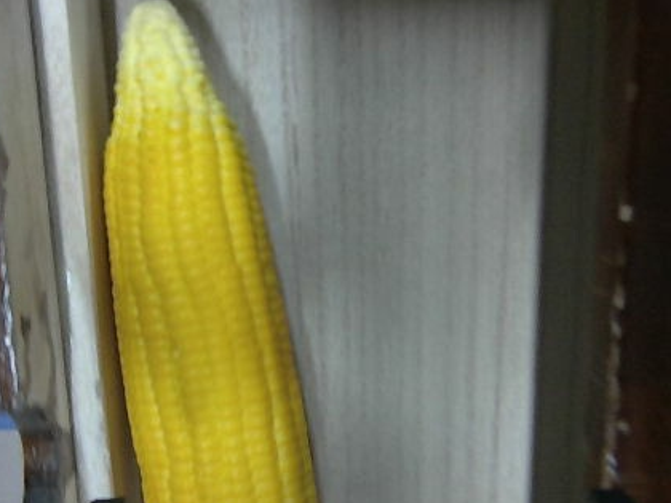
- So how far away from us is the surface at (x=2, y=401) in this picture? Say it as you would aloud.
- Eighteen centimetres.
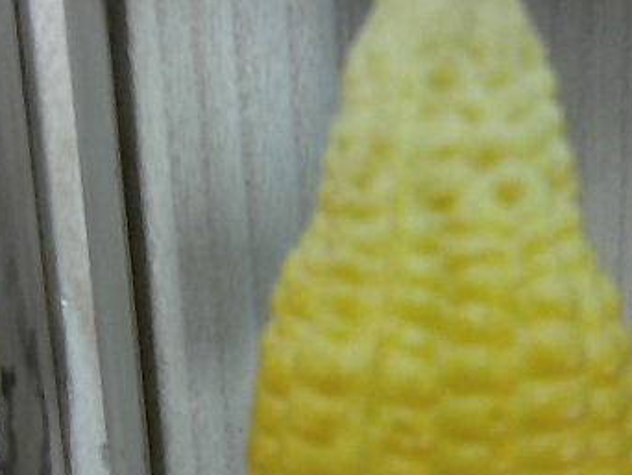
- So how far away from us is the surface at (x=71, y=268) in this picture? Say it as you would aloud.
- Seventeen centimetres.
